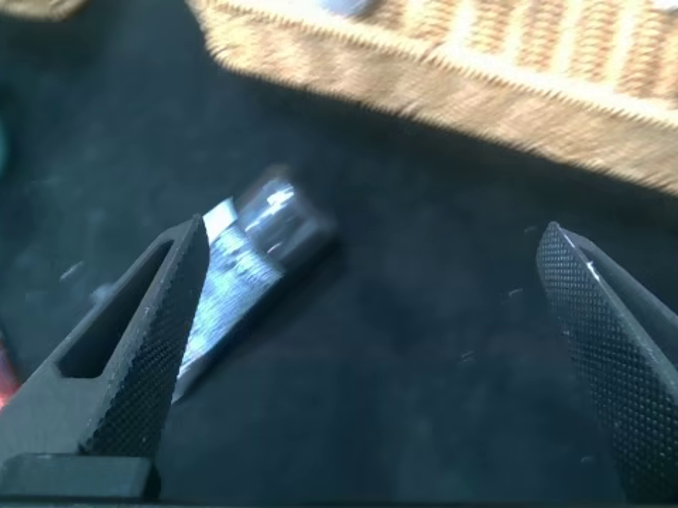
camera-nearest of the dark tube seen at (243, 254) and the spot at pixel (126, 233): the dark tube seen at (243, 254)
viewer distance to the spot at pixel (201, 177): 25.9 centimetres
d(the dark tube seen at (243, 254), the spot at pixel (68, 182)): 13.4 centimetres
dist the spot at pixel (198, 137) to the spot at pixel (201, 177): 2.4 centimetres
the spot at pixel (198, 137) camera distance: 26.2 centimetres
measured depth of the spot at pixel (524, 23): 26.0 centimetres
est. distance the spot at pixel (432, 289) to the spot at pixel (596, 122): 10.7 centimetres
